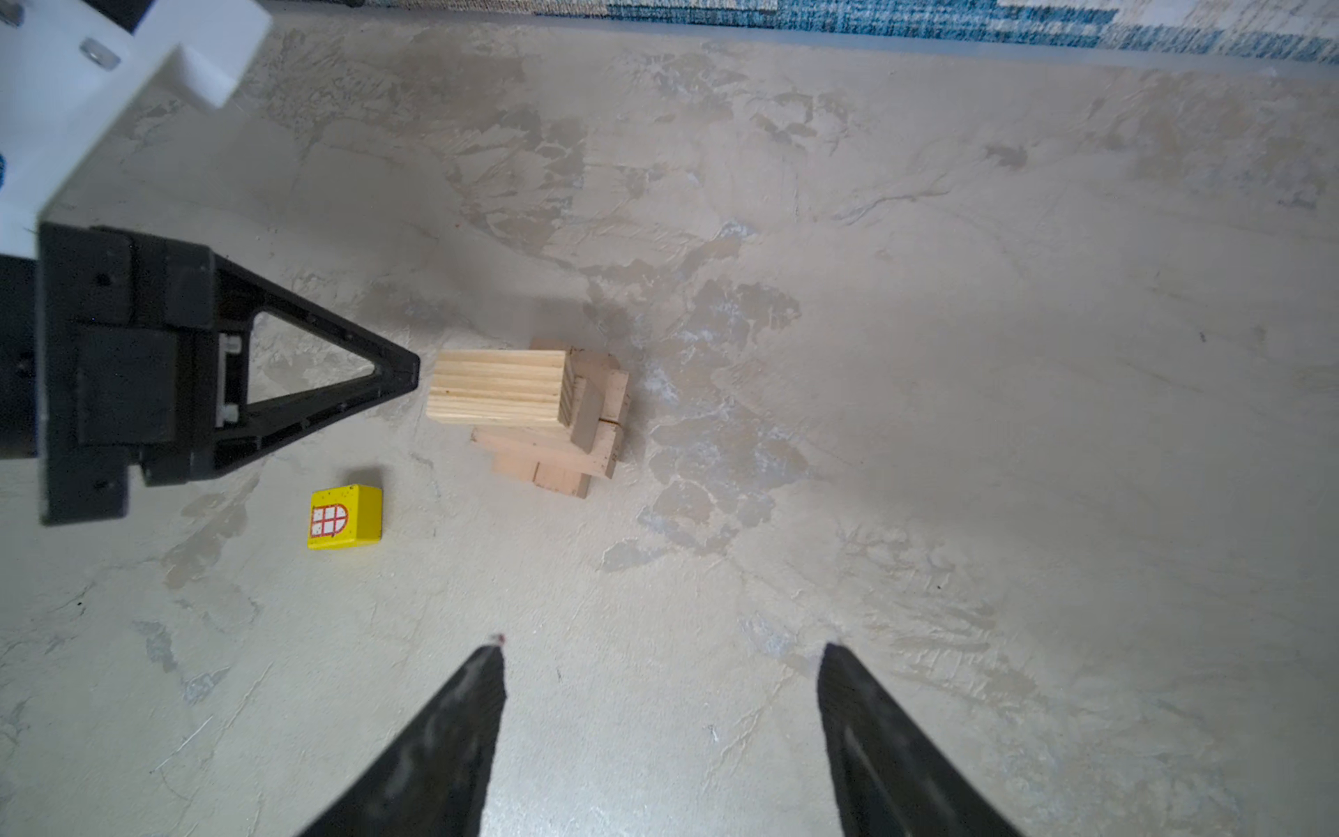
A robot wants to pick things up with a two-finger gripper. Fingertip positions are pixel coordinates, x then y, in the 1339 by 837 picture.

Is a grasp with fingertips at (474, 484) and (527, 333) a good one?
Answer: Yes

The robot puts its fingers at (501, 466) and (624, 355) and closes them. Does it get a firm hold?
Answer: No

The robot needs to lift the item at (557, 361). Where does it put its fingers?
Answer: [[544, 494], [582, 333]]

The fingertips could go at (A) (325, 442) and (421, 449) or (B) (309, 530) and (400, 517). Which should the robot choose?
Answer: B

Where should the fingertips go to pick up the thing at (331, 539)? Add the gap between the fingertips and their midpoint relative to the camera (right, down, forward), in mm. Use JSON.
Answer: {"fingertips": [[304, 521], [405, 529]], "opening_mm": 64, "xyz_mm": [-173, 60, 266]}

